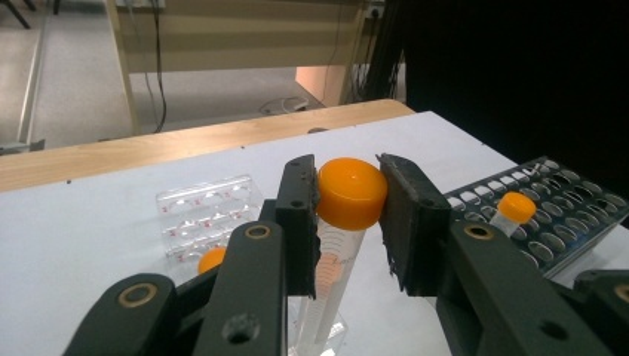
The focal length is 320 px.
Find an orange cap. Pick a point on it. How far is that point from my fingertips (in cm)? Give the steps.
Where the fingertips would meet: at (343, 196), depth ≈ 11.2 cm
Orange cap: at (352, 183), depth ≈ 9.7 cm
Forward = object depth - fingertip depth = 9.7 - 11.2 = -1.5 cm
Right of the fingertips ≈ 0.1 cm
Down from the fingertips ≈ -0.5 cm
Distance = √(forward² + right² + down²) = √((-1.5)² + 0.1² + (-0.5)²) = 1.6 cm
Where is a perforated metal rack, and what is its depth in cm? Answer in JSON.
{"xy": [582, 209], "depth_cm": 31.8}
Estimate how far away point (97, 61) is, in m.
2.248
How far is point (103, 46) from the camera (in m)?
2.496
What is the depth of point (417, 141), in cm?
53.2
